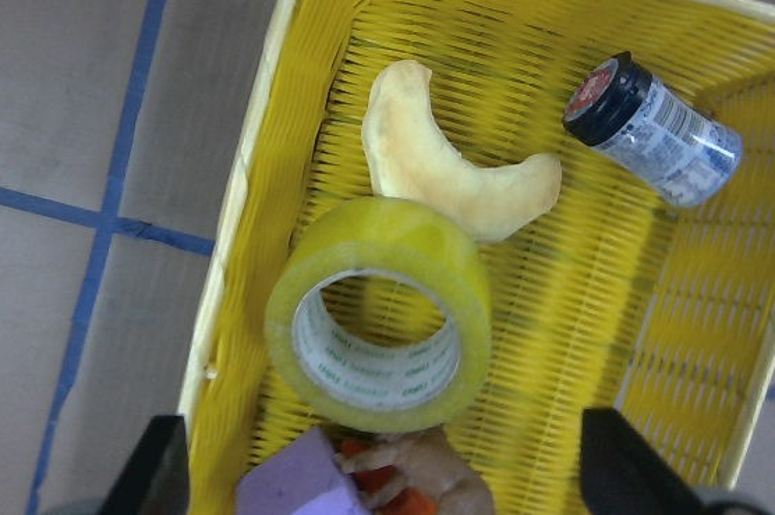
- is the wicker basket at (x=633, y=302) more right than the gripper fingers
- Yes
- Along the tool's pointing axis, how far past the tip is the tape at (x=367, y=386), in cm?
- 17.5 centimeters
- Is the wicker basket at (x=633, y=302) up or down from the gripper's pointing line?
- Down
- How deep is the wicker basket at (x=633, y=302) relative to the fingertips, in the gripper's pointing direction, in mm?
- 224 millimeters
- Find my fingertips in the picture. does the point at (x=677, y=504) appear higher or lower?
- Lower
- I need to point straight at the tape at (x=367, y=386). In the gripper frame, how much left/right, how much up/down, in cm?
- 0.5 centimeters to the right, 6.2 centimeters down
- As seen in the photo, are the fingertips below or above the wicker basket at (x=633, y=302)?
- Below
